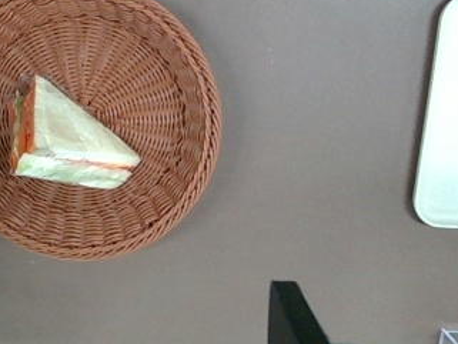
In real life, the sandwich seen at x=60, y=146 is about 5.1 in long.
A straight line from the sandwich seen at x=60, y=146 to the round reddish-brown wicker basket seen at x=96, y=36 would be 5.4 in long.
